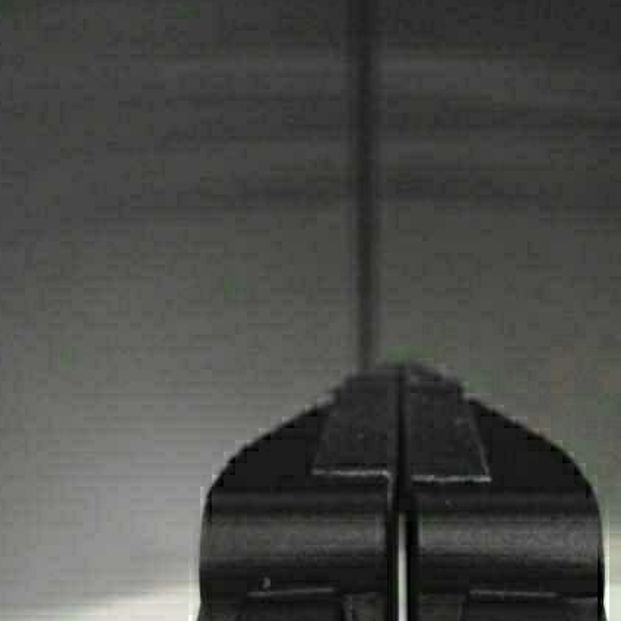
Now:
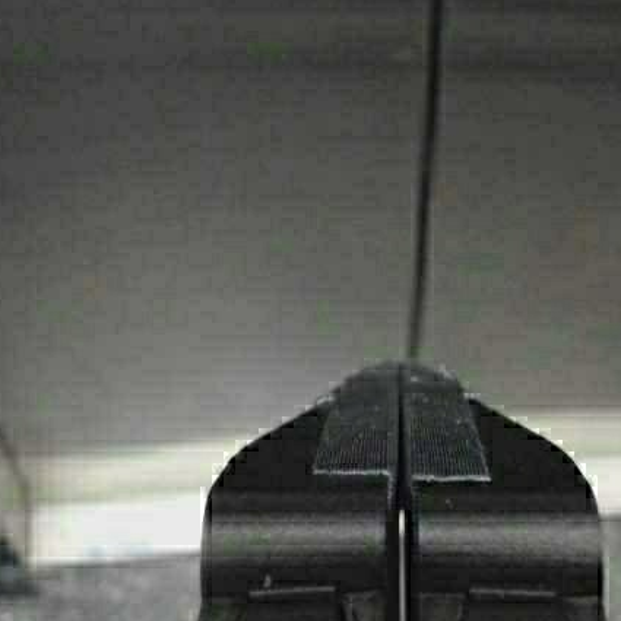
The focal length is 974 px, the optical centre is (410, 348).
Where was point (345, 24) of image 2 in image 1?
[269, 159]
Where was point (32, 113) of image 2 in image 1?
out of view
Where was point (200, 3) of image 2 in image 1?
[104, 146]
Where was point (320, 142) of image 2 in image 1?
[251, 277]
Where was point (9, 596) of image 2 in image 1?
out of view
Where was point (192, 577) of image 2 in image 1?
out of view
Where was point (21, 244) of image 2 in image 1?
out of view
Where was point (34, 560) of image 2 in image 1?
out of view
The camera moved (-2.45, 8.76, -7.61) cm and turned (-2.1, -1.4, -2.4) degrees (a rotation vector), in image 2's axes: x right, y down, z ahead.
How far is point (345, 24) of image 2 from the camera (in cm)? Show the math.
In image 1: (269, 159)
Lens distortion: small
With the camera's turn undone = (269, 159) rotated by (2.1, 1.4, 2.4) degrees = (301, 117)
Shift in y = 117 − 24 = 93 px
Pixels from centre = 117 − 348 = -231 px
Depth = (focal length × move down − pixels from centre × move ahead) / shift = (974 × 8.76 − (-231) × (-7.61)) / 93 = (8532.24 − 1757.91) / 93 = 6774.33 / 93 = 72.8 cm
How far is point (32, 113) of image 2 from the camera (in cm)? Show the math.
In image 1: out of view, so can't triangulate
Depth ≈ 76.1 cm
